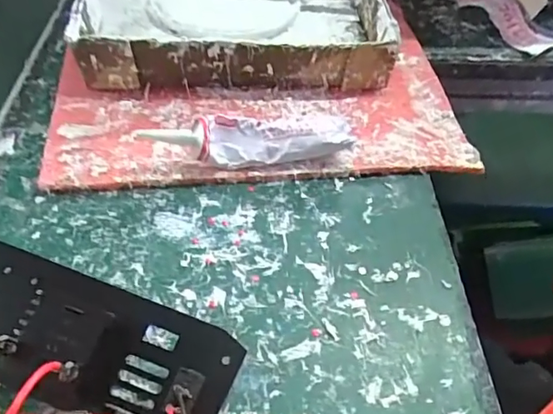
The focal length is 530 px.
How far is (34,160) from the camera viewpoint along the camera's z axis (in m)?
0.327

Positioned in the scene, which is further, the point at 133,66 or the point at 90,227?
the point at 133,66

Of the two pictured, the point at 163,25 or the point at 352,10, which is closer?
the point at 163,25

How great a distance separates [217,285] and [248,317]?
0.081 ft

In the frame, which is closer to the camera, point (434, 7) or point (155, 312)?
point (155, 312)

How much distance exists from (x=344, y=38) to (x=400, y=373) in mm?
287

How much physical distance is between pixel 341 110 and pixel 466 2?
199 mm

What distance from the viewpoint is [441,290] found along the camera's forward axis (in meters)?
0.285

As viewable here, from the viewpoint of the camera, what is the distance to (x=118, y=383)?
0.232m

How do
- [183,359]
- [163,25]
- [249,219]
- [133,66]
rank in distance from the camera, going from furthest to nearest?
[163,25] → [133,66] → [249,219] → [183,359]

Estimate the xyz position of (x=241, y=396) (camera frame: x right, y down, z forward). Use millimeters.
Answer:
(-15, 85, 238)

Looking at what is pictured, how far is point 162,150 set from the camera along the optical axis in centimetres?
33.2

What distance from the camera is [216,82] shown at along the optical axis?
1.235 feet

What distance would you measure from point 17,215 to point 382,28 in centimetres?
29.5

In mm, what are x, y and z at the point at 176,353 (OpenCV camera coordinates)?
(-44, 65, 236)

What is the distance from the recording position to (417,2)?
498mm

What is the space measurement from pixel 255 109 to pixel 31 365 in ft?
0.733

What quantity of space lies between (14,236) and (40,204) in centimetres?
2.5

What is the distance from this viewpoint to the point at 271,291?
0.276 metres

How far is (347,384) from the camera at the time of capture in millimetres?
245

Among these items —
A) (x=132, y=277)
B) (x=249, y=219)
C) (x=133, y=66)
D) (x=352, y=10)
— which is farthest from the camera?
(x=352, y=10)

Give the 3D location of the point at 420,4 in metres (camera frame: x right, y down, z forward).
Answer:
(0.134, -0.189, 0.497)

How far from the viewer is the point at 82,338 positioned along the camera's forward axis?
0.716 ft
